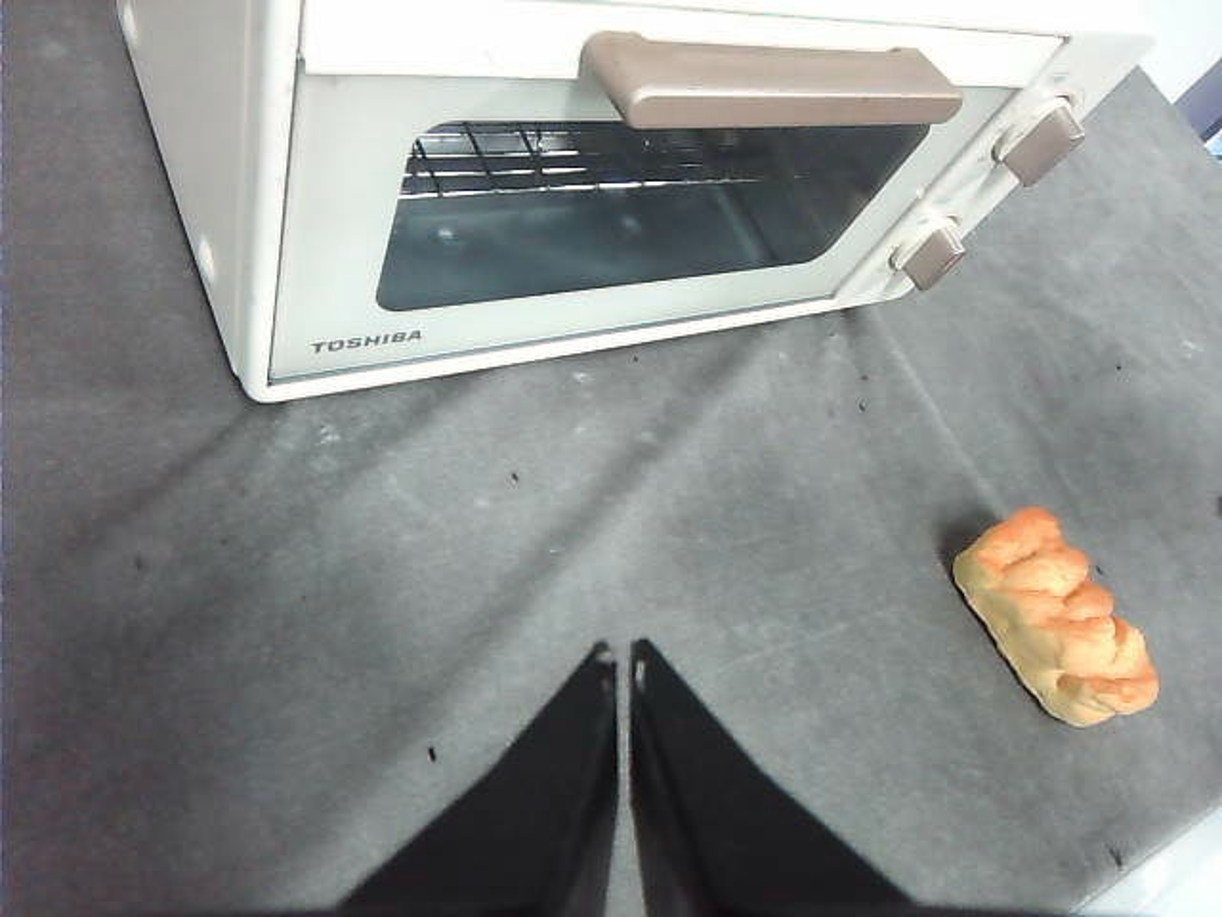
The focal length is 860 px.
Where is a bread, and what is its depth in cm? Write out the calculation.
Pixel: (1079, 658)
Edge pixels: (1008, 660), (1106, 590)
Size in pixels = sqrt((1106 - 1008)^2 + (660 - 590)^2) = 120 px
True size: about 5.6 cm
Depth = focal length * true size / size in pixels = 860 * 5.6 / 120 = 40.1 cm
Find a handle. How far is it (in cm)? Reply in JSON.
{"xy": [663, 85], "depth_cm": 22.6}
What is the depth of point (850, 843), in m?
0.35
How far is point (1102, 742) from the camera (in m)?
0.43
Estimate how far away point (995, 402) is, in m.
0.54
